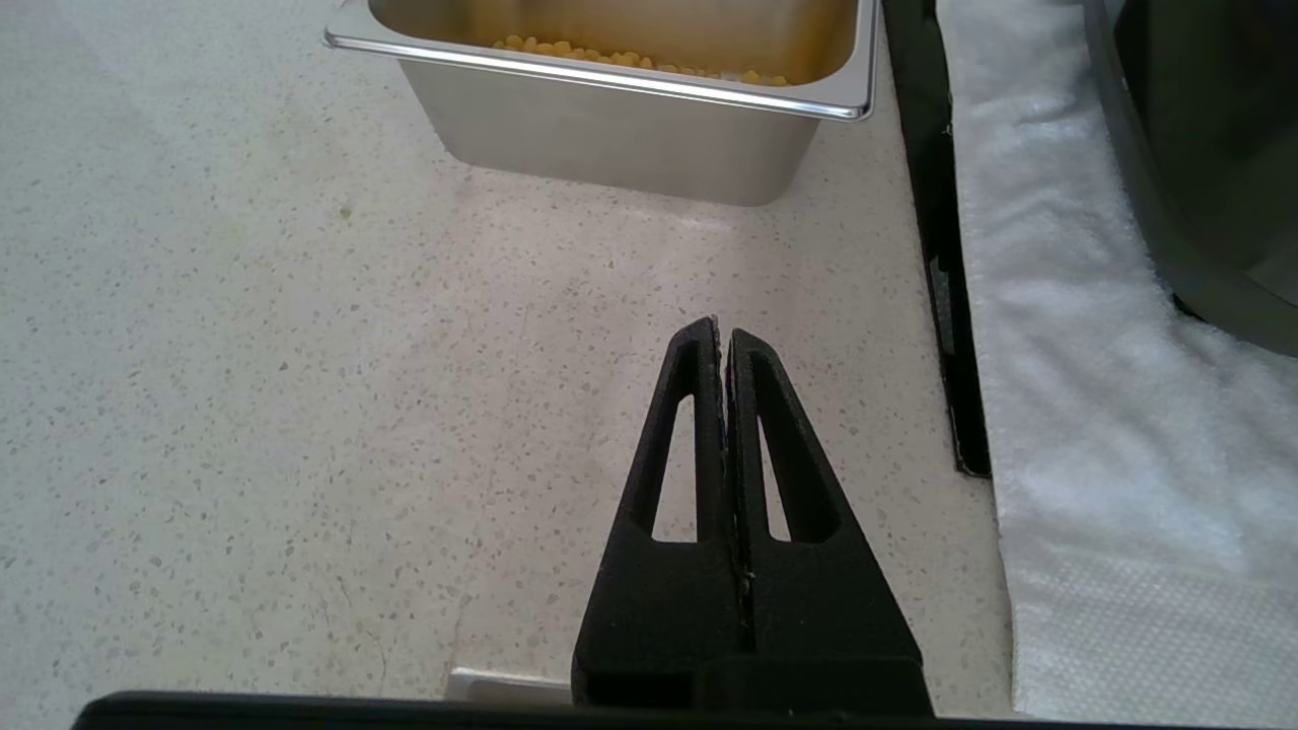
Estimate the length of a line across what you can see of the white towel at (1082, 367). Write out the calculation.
True size ~ 12.4 cm
Edge pixels: (982, 379), (1258, 347)
Size in pixels = sqrt((1258 - 982)**2 + (379 - 347)**2) = 278 px
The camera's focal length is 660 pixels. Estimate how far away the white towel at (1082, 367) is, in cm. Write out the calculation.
Depth = focal length * true size / size in pixels = 660 * 12.4 / 278 = 29.4 cm
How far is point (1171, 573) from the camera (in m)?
0.247
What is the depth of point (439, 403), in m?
0.283
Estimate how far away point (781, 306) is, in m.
0.301
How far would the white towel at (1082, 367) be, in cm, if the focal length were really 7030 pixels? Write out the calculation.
Depth = focal length * true size / size in pixels = 7030 * 12.4 / 278 = 313.6 cm
